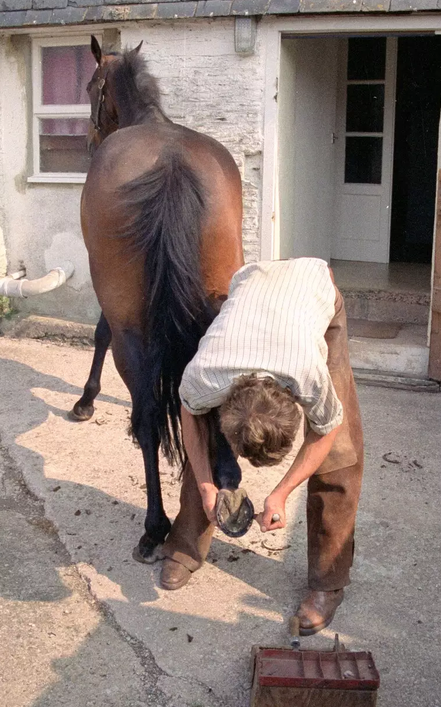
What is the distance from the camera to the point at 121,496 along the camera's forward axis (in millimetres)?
3878

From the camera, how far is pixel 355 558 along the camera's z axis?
10.9ft

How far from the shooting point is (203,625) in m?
2.88

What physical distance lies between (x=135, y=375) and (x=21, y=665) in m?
1.09

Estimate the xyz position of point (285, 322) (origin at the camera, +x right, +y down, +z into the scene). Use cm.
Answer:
(18, -9, 229)

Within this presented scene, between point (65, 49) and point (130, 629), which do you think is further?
point (65, 49)

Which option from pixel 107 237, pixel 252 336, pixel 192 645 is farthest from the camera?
pixel 107 237

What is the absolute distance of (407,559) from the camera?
3329mm

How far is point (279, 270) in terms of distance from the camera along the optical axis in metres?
2.53

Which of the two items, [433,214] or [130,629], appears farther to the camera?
[433,214]

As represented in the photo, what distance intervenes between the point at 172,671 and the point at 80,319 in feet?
13.9

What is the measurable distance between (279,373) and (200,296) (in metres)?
0.86

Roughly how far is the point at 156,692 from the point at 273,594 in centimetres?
69

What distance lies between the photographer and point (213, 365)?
2.29 meters

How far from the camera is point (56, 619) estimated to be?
9.56 feet

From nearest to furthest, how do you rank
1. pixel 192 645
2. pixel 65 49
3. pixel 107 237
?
pixel 192 645, pixel 107 237, pixel 65 49

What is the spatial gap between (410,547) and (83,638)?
1417 mm

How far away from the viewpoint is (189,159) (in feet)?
10.5

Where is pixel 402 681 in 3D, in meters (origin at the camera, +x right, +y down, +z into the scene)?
(0.58, 1.04, 2.60)

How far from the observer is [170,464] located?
3246mm

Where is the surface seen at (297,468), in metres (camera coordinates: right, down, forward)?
(0.23, 0.35, 2.44)

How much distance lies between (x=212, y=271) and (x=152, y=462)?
789mm

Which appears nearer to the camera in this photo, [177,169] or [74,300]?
[177,169]
